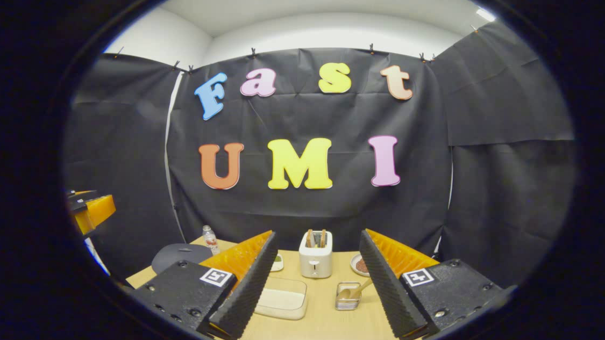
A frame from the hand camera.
how far away is pixel (321,241) from the camera in this shot
Answer in a sentence.
Judging by eye, pixel (321,241) is 0.66 m from the camera.

Taking depth into account, what's the distance between pixel (439,74) and pixel (383,214)? Answer in a sentence.
The segment joining pixel (439,74) and pixel (383,214) has a length of 1.20 m.

Work out how far pixel (357,203) is from the camera's viewpoint. Answer in a sentence.
The distance between the lens and pixel (357,203) is 0.92 m.

Are the camera and pixel (223,56) less than 0.46 m apart?
no

How far away from the viewer does pixel (439,74) sit? Answer in a sentence.
The depth of pixel (439,74) is 0.76 m.

What depth does the camera see pixel (461,192) at? Answer in a sentence.
Judging by eye, pixel (461,192) is 0.69 m from the camera.

